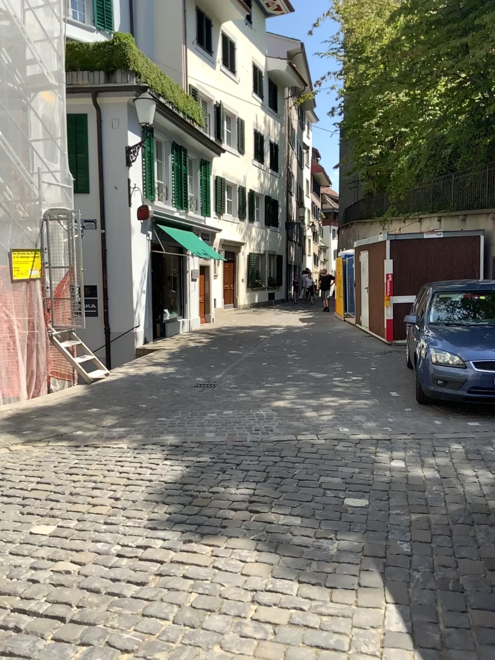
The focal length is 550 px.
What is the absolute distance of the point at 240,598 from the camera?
2.67m

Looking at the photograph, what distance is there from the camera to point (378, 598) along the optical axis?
2.65 m

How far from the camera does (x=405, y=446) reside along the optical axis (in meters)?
5.00

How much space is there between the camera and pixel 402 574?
2.86 meters

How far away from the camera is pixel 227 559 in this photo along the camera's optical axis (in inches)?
119

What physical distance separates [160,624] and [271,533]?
1055mm

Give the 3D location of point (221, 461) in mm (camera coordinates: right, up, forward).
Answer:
(-231, -1147, 4715)

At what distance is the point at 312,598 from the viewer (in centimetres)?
266

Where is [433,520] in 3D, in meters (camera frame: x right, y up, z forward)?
(1.17, -1.22, 3.48)

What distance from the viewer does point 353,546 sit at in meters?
3.17

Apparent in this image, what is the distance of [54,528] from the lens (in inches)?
138

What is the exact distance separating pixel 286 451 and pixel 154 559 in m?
2.09

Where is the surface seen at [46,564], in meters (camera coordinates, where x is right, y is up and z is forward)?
(-1.12, -1.31, 3.04)

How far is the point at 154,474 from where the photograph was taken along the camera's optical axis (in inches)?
175
